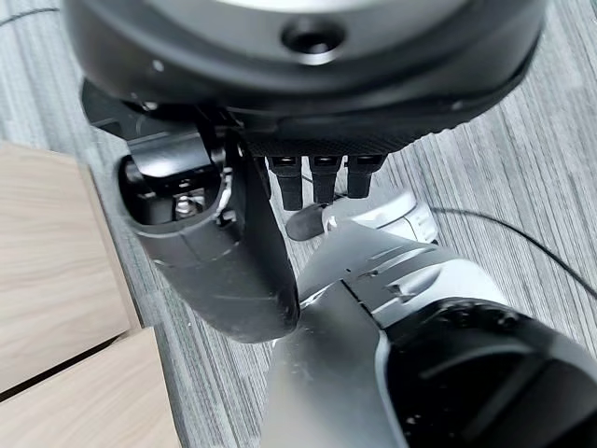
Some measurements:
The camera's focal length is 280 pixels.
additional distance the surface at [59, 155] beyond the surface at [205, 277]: 48.9cm
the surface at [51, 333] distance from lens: 44.2cm
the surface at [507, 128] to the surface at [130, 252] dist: 78.3cm
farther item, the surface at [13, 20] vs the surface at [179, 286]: the surface at [13, 20]
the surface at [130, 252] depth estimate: 61.5cm
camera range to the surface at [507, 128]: 49.3cm
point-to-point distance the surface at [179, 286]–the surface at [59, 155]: 68.2cm
